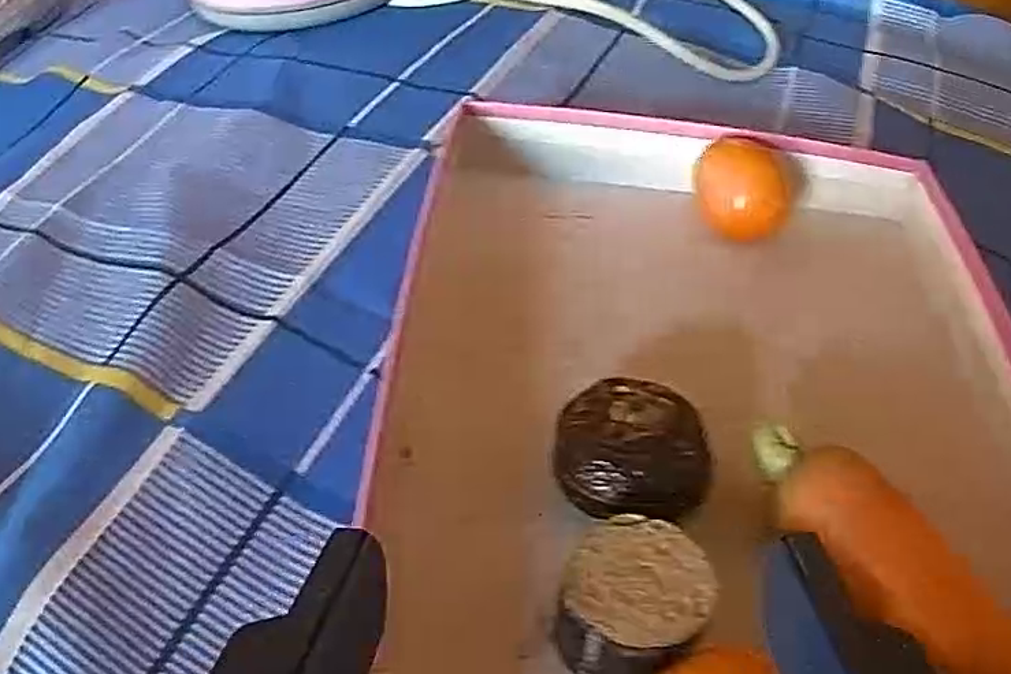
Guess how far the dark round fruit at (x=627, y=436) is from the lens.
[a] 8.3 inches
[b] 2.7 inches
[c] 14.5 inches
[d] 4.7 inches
[a] 8.3 inches
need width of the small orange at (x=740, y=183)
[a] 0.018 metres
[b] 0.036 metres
[b] 0.036 metres
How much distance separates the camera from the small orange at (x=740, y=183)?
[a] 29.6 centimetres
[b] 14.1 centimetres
[a] 29.6 centimetres
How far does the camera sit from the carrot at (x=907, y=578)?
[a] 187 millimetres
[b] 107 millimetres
[a] 187 millimetres
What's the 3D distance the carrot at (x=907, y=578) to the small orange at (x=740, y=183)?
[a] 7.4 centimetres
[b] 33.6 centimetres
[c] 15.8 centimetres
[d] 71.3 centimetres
[c] 15.8 centimetres
